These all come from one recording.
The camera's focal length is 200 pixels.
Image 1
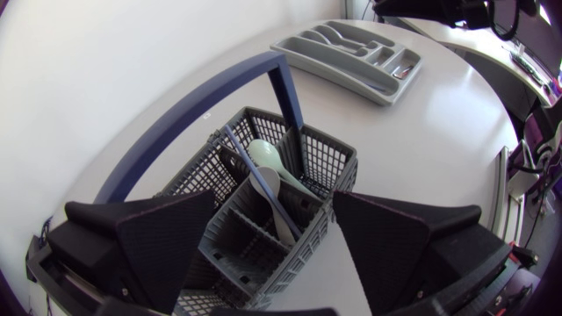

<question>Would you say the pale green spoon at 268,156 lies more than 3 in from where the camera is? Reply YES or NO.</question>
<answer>YES.</answer>
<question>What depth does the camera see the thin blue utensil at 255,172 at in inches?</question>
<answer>6.7</answer>
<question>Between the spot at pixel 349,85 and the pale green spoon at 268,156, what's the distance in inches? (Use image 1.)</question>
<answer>11.7</answer>
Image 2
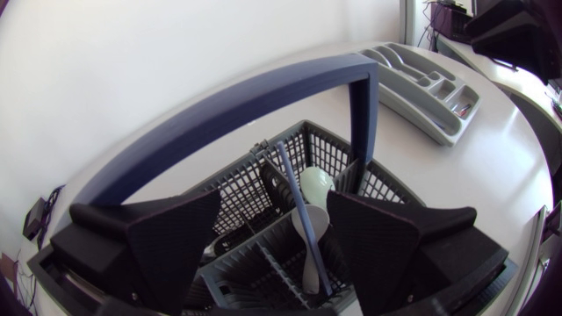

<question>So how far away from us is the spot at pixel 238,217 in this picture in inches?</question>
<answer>8.3</answer>
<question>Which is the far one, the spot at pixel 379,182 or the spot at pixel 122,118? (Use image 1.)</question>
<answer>spot at pixel 122,118</answer>
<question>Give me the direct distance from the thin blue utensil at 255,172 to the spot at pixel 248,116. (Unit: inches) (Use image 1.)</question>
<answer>4.1</answer>
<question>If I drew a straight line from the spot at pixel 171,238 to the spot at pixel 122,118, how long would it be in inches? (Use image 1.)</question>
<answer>25.8</answer>
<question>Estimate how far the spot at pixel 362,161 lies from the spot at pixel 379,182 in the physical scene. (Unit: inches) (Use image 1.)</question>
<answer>1.8</answer>
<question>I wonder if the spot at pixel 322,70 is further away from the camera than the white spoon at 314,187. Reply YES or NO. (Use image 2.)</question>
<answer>NO.</answer>
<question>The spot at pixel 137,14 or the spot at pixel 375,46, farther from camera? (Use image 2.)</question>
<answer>spot at pixel 375,46</answer>
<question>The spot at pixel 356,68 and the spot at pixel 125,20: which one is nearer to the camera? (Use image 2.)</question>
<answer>spot at pixel 356,68</answer>
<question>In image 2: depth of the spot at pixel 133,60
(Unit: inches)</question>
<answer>17.0</answer>
